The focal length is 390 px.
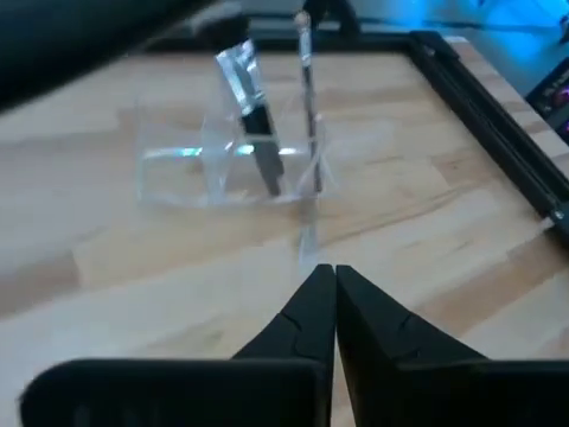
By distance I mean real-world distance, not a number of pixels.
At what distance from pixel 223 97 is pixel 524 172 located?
36.4 centimetres

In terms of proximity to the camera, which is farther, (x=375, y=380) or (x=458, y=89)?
(x=458, y=89)

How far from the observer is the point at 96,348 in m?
0.227

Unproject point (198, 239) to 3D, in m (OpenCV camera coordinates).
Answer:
(-0.063, 0.019, 0.287)

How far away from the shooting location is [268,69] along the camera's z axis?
42.9 cm

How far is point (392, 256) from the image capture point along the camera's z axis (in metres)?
0.335

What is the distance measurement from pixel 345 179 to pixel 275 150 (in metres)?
0.090

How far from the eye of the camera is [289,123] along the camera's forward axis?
1.276 ft

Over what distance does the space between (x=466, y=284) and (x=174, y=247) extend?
25.7 cm

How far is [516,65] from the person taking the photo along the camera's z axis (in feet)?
8.815

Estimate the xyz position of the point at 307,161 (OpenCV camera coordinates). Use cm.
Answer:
(2.2, -4.9, 36.6)

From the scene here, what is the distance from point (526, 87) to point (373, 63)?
2.636 m

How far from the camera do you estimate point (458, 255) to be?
0.361m

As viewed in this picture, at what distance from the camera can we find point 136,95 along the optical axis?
0.346m

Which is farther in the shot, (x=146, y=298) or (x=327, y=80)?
(x=327, y=80)

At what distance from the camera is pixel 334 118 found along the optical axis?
0.417 meters

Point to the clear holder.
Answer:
(234, 167)
